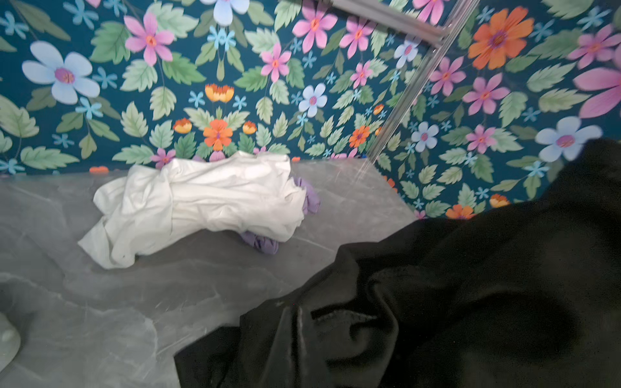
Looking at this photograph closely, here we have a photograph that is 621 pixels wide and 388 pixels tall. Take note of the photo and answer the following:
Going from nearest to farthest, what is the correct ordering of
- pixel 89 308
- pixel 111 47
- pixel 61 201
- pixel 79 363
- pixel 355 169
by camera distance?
pixel 79 363 < pixel 89 308 < pixel 111 47 < pixel 61 201 < pixel 355 169

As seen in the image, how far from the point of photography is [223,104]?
50.7cm

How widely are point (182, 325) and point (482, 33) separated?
0.898m

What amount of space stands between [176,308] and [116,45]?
0.421 metres

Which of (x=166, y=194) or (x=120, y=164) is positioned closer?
(x=166, y=194)

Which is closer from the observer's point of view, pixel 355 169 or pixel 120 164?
pixel 120 164

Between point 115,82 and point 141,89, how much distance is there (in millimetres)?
39

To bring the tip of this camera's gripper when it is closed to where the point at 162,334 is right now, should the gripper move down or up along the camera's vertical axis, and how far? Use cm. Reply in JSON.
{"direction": "down", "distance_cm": 14.2}

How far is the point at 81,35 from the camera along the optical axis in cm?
33.7

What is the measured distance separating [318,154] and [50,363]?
708 mm

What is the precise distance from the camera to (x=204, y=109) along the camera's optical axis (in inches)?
19.52

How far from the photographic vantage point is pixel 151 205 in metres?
0.397

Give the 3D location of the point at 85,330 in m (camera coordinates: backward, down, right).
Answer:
(-0.301, 0.175, -0.298)

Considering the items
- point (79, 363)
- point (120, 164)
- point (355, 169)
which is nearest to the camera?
point (79, 363)

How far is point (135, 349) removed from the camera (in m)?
0.304

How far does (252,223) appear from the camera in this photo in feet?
1.303

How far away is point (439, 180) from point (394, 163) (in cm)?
17.3

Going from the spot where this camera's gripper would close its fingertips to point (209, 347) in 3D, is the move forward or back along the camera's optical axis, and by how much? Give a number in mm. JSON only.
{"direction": "forward", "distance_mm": 234}

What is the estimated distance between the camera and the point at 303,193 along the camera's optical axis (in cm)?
50.3

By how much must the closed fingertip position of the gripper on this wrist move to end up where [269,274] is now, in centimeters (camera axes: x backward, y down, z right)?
(-33.9, 9.5, -5.8)

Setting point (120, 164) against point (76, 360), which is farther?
point (120, 164)

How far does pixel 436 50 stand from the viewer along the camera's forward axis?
2.051ft

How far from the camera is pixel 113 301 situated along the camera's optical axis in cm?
33.1

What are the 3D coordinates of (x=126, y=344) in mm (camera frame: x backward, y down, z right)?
(-304, 195, -243)

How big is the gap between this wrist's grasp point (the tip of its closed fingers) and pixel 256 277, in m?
0.349

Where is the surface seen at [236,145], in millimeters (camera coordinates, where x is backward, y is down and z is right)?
(-594, -132, -172)

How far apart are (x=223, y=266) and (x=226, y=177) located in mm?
168
